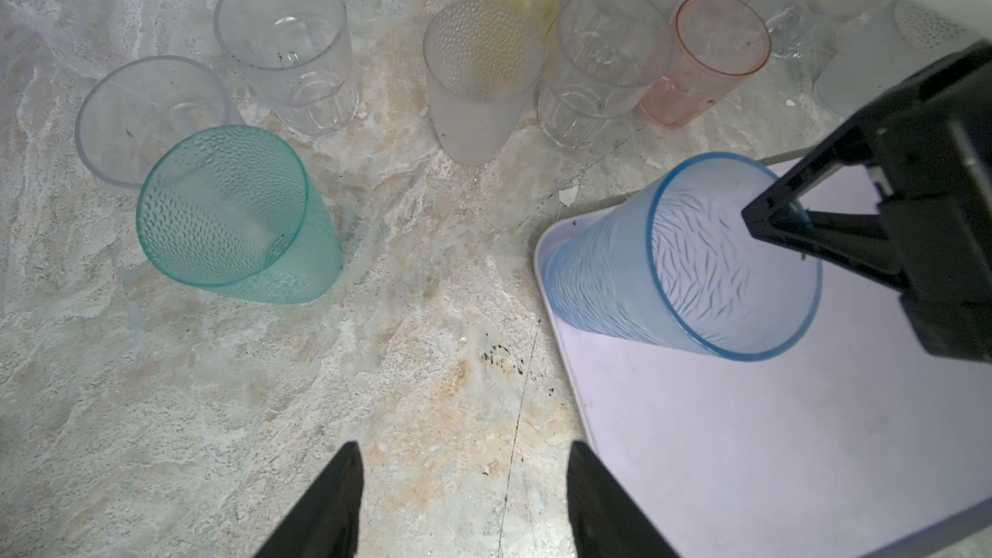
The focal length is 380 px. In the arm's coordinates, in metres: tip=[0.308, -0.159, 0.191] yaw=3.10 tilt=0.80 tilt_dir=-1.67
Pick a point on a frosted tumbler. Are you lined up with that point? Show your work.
Frosted tumbler: at (625, 286)
Going straight down, the gripper lands at: (446, 410)
Error right in the image ~ 0.080 m
Error up in the image ~ 0.056 m
Image right, in the arm's axes = (cos(yaw), sin(yaw)) = (cos(3.10), sin(3.10)) = (-0.999, 0.042)
Image up, in the arm's axes = (-sin(yaw), cos(yaw)) = (-0.042, -0.999)
Move = error right * image right + error up * image up = 0.080 * (-0.999, 0.042) + 0.056 * (-0.042, -0.999) = (-0.082, -0.053) m
New position = tip + move = (0.308, -0.159) + (-0.082, -0.053) = (0.226, -0.212) m
Length of the move = sqrt((-0.082)**2 + (-0.053)**2) = 0.098 m
Lined up (within 0.02 m)? 0.098 >= 0.02, so no
